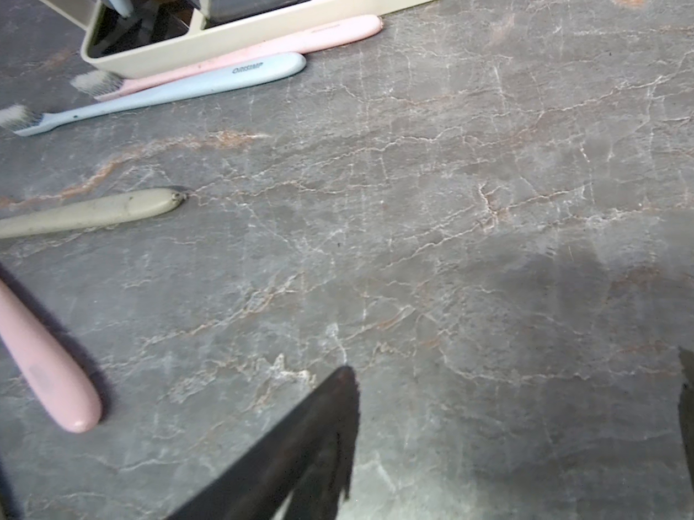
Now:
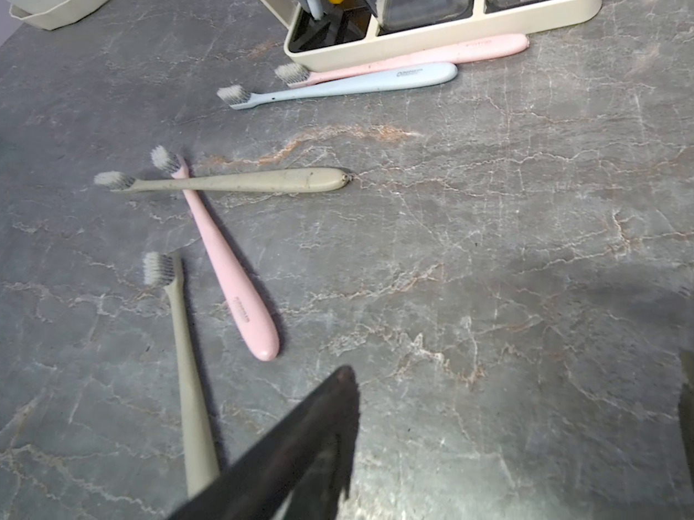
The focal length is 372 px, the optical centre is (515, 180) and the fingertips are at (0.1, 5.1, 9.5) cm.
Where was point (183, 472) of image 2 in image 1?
out of view
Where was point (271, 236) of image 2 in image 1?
[84, 282]
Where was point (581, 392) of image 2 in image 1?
[458, 374]
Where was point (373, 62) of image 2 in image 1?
[204, 60]
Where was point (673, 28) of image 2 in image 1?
out of view
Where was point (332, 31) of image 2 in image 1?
[147, 29]
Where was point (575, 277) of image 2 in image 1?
[445, 259]
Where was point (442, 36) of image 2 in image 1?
[282, 23]
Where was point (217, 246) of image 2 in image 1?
[4, 307]
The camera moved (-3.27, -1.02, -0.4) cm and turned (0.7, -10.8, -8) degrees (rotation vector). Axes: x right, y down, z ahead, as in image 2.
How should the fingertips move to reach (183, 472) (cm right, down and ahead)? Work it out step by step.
Match in image 1: out of view, so can't triangulate
Depth ≈ 18.2 cm
Right of the camera ≈ -16.3 cm
Down from the camera ≈ 13.4 cm
From the fingertips = (right, down, depth) - fingertips = (-16.3, 13.4, 18.2) - (0.1, 5.1, 9.5) = (-16.4, 8.3, 8.7) cm
Would closing now pinch that exact spot? no
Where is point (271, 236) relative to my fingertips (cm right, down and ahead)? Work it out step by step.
Match in image 1: (84, 282)
Lens distortion: small
Without the rotation = (84, 282) rotated by (-0.7, 10.8, 8) degrees = (211, 223)
Parallax in x = 211 - 271 = -60 px
Pixels from centre = 211 - 515 = -304 px
Depth = (focal length × move right - pixels from centre × move ahead) / parallax = (372 × (-3.27) - (-304) × (-0.4)) / (-60) = (-1216.44 - 121.6) / (-60) = -1338.04 / (-60) = 22.3 cm
Right of the camera ≈ -14.7 cm
Down from the camera ≈ 3.2 cm
From the fingertips = (right, down, depth) - fingertips = (-14.7, 3.2, 22.3) - (0.1, 5.1, 9.5) = (-14.8, -1.9, 12.8) cm
Would closing now pinch that exact spot? no
